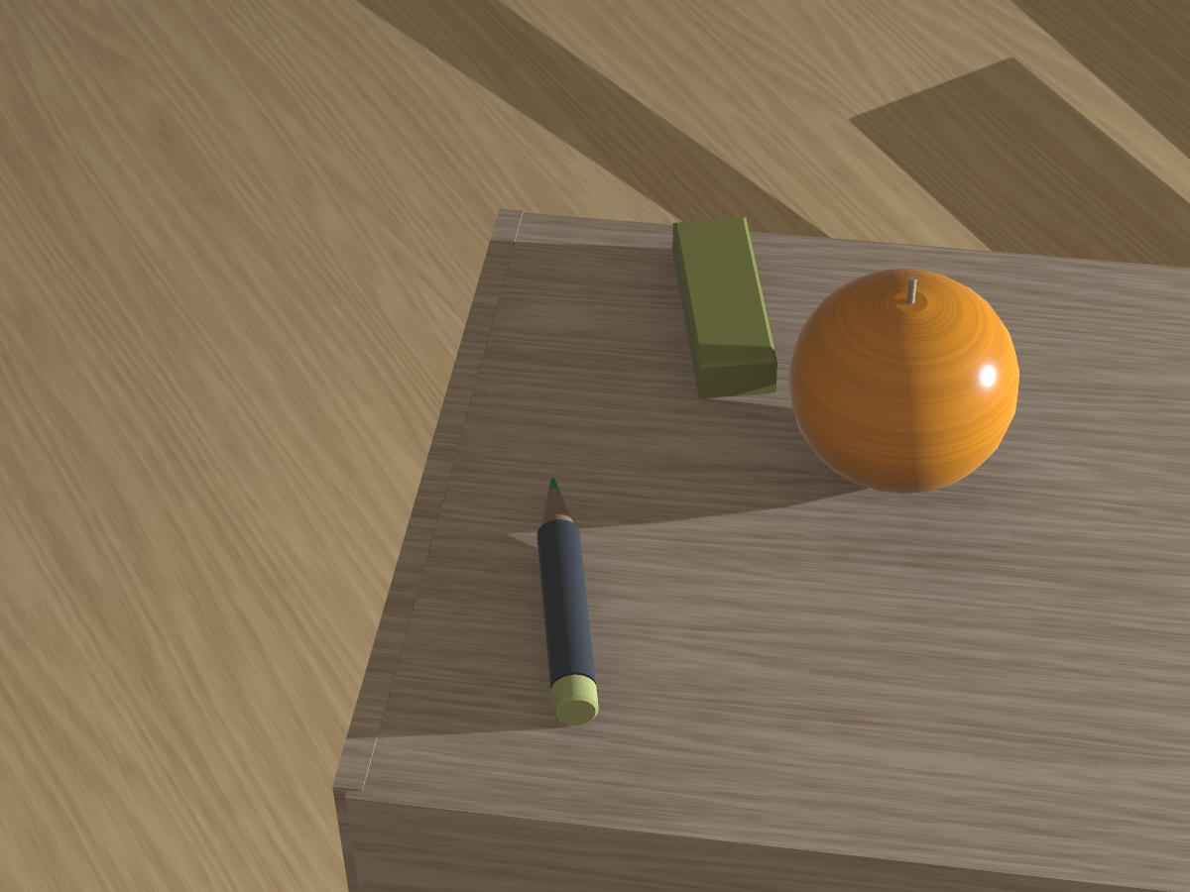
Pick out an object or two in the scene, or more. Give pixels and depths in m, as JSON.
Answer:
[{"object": "marker", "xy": [565, 614], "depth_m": 0.781}]

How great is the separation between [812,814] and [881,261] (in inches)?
10.34

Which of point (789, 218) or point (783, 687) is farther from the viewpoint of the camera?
point (789, 218)

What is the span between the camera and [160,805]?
8.419ft

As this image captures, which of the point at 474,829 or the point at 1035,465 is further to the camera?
the point at 1035,465

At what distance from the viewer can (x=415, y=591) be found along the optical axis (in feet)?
2.652

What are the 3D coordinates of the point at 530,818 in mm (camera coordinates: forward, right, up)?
(742, -20, -113)

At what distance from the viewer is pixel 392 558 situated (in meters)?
2.813

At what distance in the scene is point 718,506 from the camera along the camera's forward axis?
0.834 metres

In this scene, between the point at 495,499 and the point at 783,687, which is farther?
the point at 495,499

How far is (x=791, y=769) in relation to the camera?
75.3 cm

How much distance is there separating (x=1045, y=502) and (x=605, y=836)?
20.2 cm

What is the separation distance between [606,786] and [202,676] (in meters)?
1.996

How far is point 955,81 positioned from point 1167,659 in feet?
9.026

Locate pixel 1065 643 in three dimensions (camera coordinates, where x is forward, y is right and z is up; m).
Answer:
(0.787, 0.152, -0.064)

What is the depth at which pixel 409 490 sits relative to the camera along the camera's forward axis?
2.892 m

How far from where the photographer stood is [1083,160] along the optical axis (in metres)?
3.317

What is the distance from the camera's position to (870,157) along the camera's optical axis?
131.13 inches
